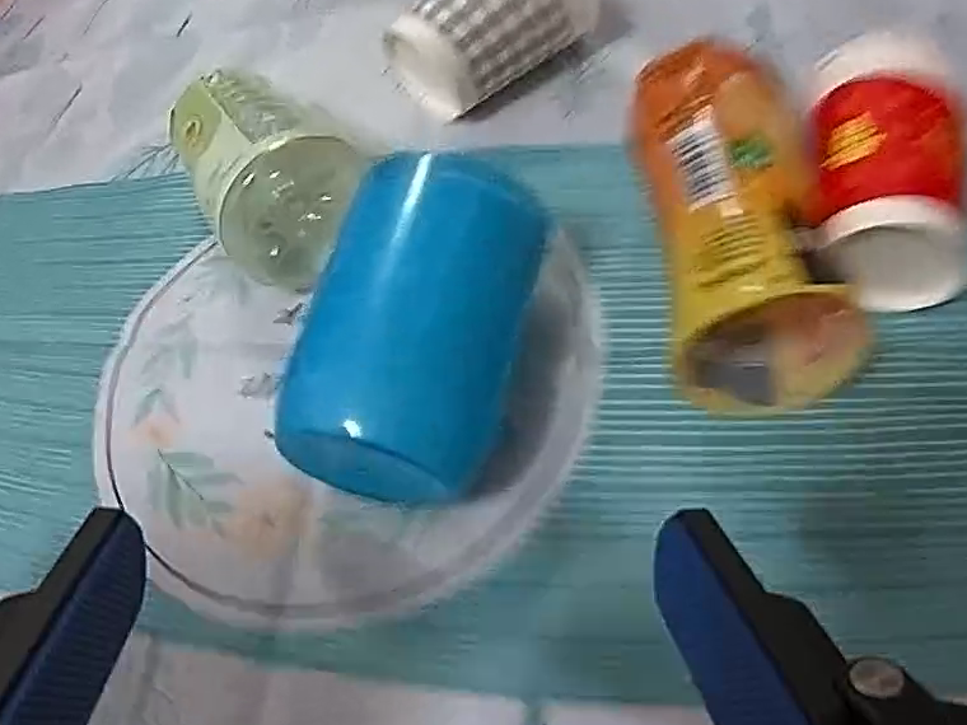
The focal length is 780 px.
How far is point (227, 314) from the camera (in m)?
0.32
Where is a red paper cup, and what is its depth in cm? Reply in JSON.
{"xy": [890, 171], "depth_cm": 21.0}
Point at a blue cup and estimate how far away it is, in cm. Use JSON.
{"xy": [411, 323], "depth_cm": 22.3}
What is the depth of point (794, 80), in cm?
32.2
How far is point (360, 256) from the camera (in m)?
0.24
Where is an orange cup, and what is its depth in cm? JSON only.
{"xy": [739, 247], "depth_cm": 20.3}
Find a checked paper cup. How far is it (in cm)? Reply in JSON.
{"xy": [498, 14], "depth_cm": 32.5}
